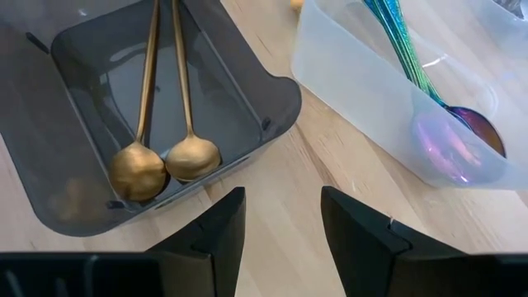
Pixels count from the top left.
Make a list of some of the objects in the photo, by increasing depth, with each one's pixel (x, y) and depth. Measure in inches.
- gold spoon: [137, 173]; 7.2 in
- iridescent rainbow spoon: [464, 163]; 7.3 in
- gold spoon: [193, 157]; 7.3 in

